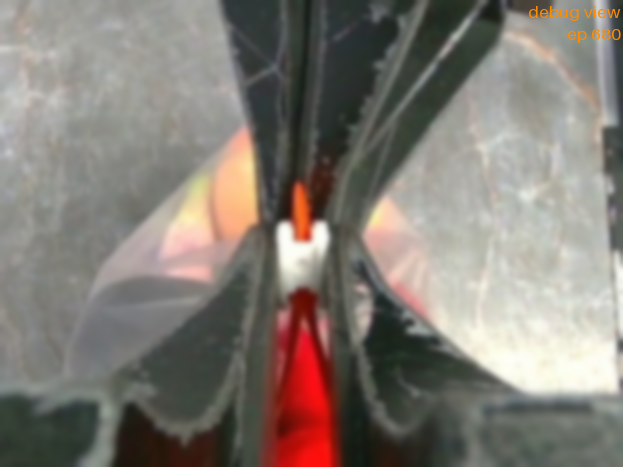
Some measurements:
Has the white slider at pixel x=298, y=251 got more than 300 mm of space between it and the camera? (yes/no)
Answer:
No
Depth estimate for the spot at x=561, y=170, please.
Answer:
Somewhere near 436 mm.
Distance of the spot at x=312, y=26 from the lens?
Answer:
It's roughly 126 mm from the lens.
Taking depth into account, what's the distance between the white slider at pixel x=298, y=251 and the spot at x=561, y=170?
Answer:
About 338 mm.
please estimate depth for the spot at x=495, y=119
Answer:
Close to 444 mm.
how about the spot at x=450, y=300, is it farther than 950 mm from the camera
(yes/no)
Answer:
No
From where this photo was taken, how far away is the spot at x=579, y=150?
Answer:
That's 440 mm.
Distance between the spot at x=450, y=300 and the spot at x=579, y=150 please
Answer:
Straight line: 122 mm.
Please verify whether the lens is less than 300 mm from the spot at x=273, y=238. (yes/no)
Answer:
Yes
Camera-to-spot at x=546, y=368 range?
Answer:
400 mm or so.
